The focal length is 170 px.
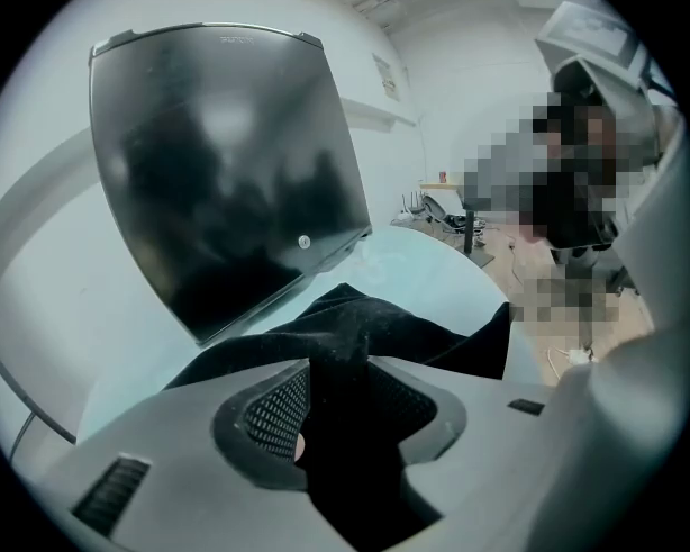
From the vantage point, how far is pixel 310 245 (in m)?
0.262

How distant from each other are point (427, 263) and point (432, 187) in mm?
1245

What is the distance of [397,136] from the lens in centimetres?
155.0

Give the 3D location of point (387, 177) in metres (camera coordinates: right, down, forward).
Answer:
(0.438, -1.012, 1.563)

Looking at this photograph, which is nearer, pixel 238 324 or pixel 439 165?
pixel 238 324

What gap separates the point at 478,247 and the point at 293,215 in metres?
2.011

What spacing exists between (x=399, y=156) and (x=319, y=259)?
201.2cm

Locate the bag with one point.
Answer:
[429, 334]

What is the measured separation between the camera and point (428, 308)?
187 millimetres

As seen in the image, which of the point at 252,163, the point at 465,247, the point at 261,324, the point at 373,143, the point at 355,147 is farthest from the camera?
the point at 465,247

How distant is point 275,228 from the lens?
0.214 meters

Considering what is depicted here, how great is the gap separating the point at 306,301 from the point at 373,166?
5.183ft

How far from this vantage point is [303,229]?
24.7 centimetres

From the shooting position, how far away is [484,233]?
1.744 m

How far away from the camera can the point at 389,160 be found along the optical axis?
1.530m

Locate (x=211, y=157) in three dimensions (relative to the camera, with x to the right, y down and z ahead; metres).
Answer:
(-0.150, -0.134, 0.136)

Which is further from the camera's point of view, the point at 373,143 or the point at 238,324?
the point at 373,143

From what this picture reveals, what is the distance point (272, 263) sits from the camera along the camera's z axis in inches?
8.70
